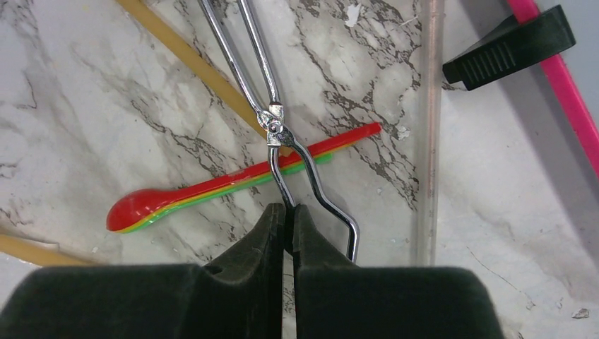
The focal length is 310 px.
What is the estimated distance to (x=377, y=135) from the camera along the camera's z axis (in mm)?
140

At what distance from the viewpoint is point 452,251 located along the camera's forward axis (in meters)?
0.15

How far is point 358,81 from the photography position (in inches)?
5.31

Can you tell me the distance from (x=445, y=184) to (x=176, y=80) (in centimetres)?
13.4

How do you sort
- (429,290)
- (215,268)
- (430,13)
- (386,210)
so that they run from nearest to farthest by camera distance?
(429,290) → (215,268) → (430,13) → (386,210)

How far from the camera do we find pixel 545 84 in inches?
5.05

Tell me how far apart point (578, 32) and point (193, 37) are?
16.0 centimetres

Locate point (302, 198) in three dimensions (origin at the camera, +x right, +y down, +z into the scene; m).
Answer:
(0.001, 0.013, 0.150)

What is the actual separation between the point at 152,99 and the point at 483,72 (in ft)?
0.46

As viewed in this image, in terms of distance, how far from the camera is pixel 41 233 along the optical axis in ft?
0.55

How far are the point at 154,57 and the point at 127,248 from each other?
102 mm

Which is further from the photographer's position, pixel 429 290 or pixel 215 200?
pixel 215 200

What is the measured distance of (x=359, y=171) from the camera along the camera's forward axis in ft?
0.47

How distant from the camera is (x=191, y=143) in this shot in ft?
0.49

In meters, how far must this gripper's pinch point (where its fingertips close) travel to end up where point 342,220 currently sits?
0.03

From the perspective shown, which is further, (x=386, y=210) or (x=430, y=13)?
(x=386, y=210)

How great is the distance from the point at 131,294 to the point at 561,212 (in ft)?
0.58

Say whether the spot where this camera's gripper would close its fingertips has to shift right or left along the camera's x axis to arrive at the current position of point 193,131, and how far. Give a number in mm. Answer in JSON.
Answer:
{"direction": "left", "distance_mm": 46}

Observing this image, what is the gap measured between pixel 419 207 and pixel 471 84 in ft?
0.20

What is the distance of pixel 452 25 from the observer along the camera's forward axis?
0.13 metres

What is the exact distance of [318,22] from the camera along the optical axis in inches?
5.13

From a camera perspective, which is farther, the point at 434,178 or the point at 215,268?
the point at 434,178

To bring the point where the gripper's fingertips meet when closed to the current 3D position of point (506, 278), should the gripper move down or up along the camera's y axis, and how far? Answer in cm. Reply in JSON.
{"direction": "down", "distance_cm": 3.5}

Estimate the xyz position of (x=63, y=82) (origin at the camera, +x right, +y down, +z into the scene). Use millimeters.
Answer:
(-115, -43, 146)

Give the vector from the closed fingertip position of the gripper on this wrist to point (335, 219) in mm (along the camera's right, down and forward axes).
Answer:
(22, 5, 2)

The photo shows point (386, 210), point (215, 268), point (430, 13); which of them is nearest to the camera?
point (215, 268)

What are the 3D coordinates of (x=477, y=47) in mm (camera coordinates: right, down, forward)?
(60, -42, 104)
